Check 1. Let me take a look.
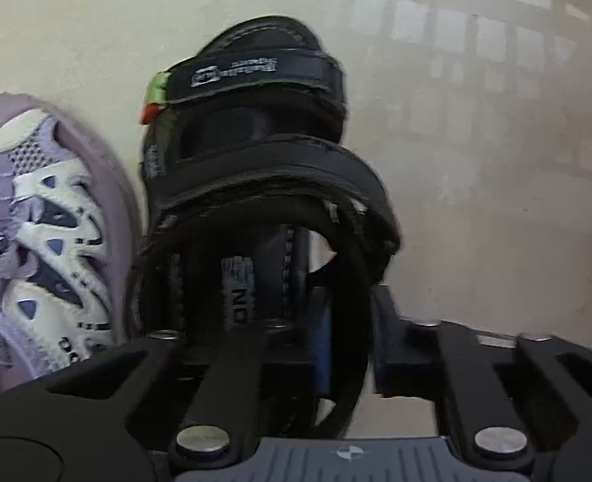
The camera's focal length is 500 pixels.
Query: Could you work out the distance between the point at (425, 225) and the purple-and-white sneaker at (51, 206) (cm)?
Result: 16
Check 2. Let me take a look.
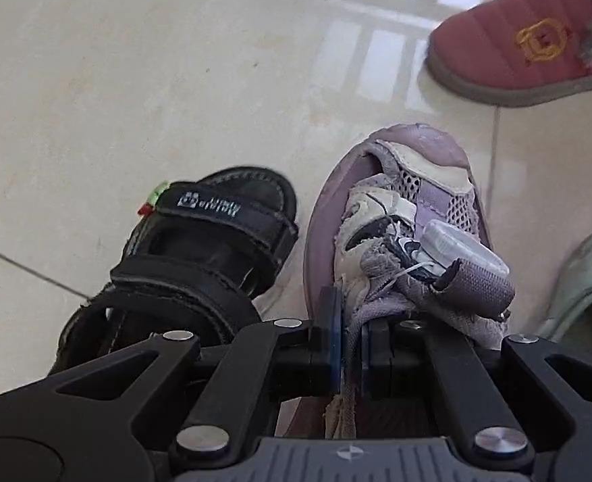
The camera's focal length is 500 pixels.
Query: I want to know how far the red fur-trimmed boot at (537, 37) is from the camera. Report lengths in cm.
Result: 32
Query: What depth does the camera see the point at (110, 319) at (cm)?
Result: 21
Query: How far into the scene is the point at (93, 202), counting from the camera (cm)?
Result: 31
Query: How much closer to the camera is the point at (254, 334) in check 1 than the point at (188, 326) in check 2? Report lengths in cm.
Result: 9
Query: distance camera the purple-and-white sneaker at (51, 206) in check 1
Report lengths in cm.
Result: 18
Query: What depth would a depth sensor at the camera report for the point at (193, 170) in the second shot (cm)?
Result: 32
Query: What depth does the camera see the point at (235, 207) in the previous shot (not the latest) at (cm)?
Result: 13
